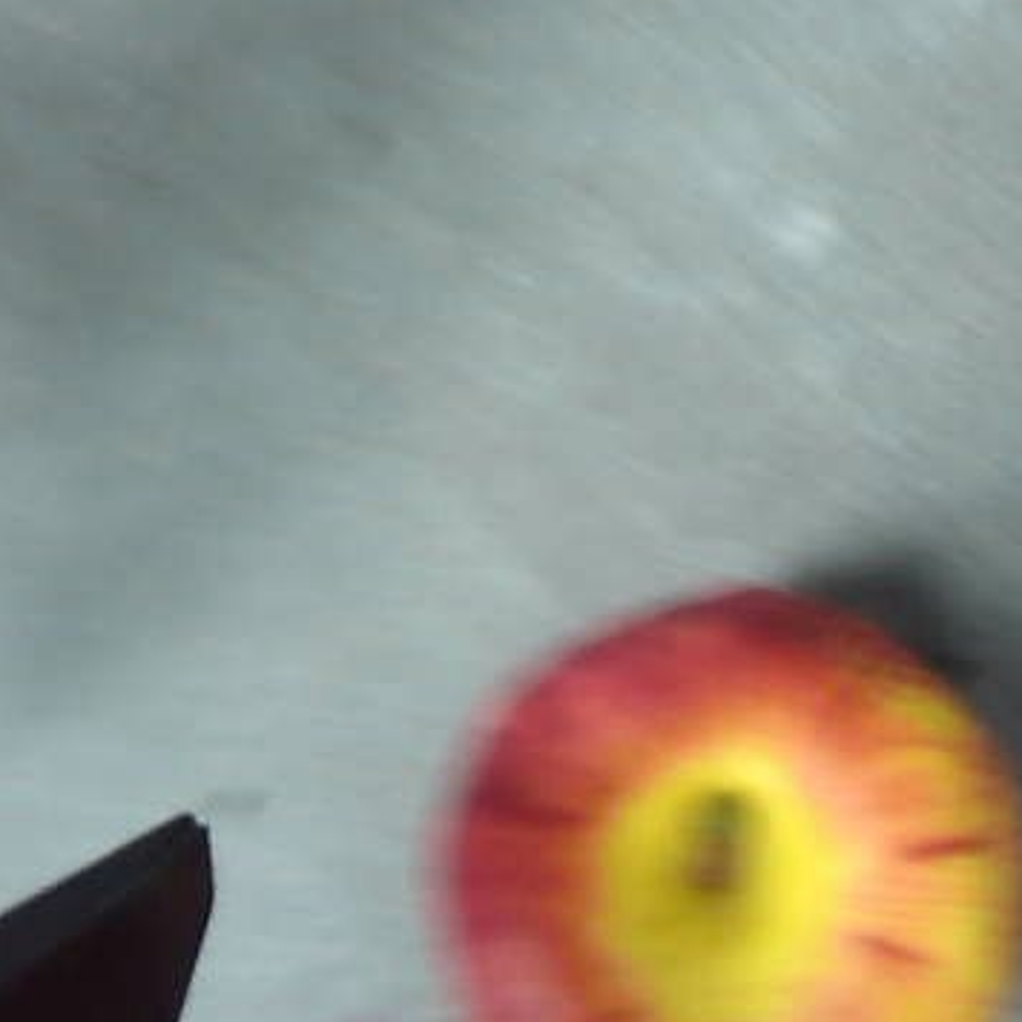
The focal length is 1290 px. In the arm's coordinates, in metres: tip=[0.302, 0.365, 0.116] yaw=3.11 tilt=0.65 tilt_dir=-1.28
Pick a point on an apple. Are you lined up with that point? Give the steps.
Apple: pixel (730, 877)
Spot straight below the gripper: (706, 854)
Error right in the image ≈ 0.002 m
Error up in the image ≈ -0.002 m
Image right, in the arm's axes = (cos(yaw), sin(yaw)) = (cos(3.11), sin(3.11)) = (-1.000, 0.032)
Image up, in the arm's axes = (-sin(yaw), cos(yaw)) = (-0.032, -1.000)
Move = error right * image right + error up * image up = 0.002 * (-1.000, 0.032) + (-0.002) * (-0.032, -1.000) = (-0.002, 0.002) m
Goal = tip + move = (0.302, 0.365) + (-0.002, 0.002) = (0.300, 0.367) m
Length of the move = sqrt((-0.002)^2 + 0.002^2) = 0.003 m
Lined up (within 0.02 m)? 0.003 < 0.02, so yes
